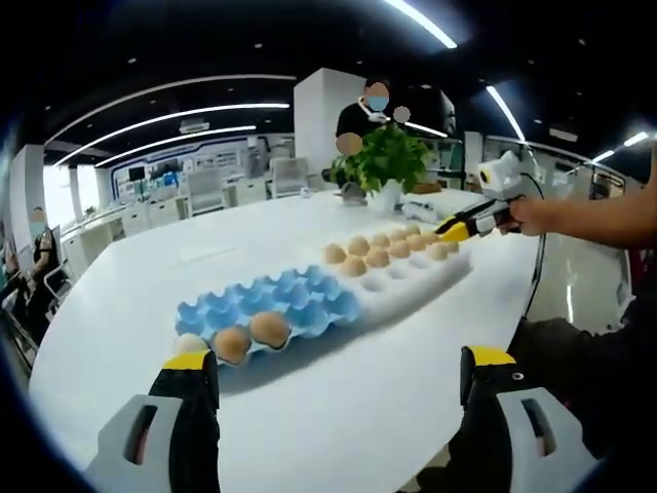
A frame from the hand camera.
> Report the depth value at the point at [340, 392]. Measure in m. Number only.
0.18
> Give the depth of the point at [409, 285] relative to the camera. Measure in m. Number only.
0.31
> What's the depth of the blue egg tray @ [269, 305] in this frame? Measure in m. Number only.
0.27
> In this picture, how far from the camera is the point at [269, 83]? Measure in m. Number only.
3.25
